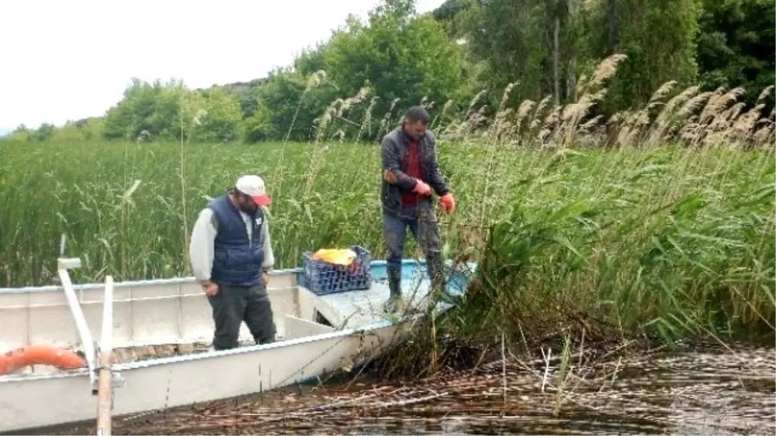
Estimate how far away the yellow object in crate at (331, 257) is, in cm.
690.6
